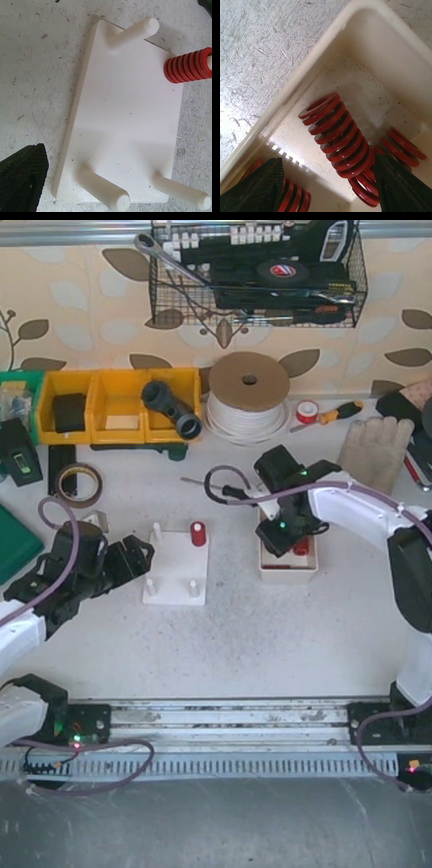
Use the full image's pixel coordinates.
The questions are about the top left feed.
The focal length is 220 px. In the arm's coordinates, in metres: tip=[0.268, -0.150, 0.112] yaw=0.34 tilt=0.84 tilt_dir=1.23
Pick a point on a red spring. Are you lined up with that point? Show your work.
Red spring: pixel (189, 66)
Going straight down, the gripper lands at: (66, 141)
Gap right in the picture ~ 0.106 m
Gap up in the picture ~ 0.068 m
Picture right, in the arm's axes = (cos(yaw), sin(yaw)) = (cos(0.34), sin(0.34)) = (0.943, 0.333)
Picture up, in the arm's axes = (-sin(yaw), cos(yaw)) = (-0.333, 0.943)
Move = gap right * picture right + gap up * picture up = 0.106 * (0.943, 0.333) + 0.068 * (-0.333, 0.943) = (0.077, 0.099) m
New position = tip + move = (0.268, -0.150) + (0.077, 0.099) = (0.345, -0.051) m
Distance to move = sqrt(0.077**2 + 0.099**2) = 0.125 m
Lined up (within 0.02 m)? 0.125 >= 0.02, so no
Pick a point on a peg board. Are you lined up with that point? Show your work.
Peg board: pixel (122, 113)
Going straight down, the gripper lands at: (66, 141)
Gap right in the picture ~ 0.050 m
Gap up in the picture ~ 0.022 m
Picture right, in the arm's axes = (cos(yaw), sin(yaw)) = (cos(0.34), sin(0.34)) = (0.943, 0.333)
Picture up, in the arm's axes = (-sin(yaw), cos(yaw)) = (-0.333, 0.943)
Move = gap right * picture right + gap up * picture up = 0.050 * (0.943, 0.333) + 0.022 * (-0.333, 0.943) = (0.040, 0.037) m
New position = tip + move = (0.268, -0.150) + (0.040, 0.037) = (0.308, -0.113) m
Distance to move = sqrt(0.040**2 + 0.037**2) = 0.054 m
Lined up (within 0.02 m)? 0.054 >= 0.02, so no
